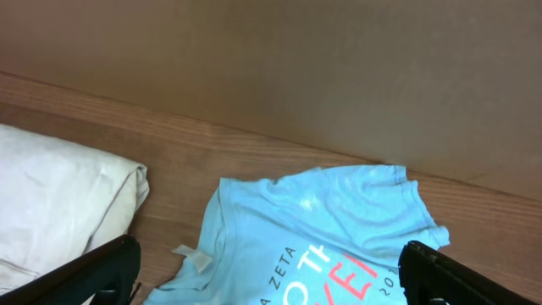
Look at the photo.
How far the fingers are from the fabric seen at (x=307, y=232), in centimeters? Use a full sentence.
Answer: The Euclidean distance from the gripper fingertips to the fabric seen at (x=307, y=232) is 32.8 centimeters.
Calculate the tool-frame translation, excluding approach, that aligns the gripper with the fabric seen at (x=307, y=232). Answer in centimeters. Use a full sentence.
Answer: The sideways and vertical offset from the gripper's axis to the fabric seen at (x=307, y=232) is 5.3 centimeters right and 21.3 centimeters down.
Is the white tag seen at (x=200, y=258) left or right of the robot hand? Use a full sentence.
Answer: Compared with the jaws, the white tag seen at (x=200, y=258) is off to the left.
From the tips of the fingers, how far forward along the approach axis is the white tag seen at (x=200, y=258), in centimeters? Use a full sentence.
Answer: The approach depth from the fingertips to the white tag seen at (x=200, y=258) is about 20.0 centimeters.
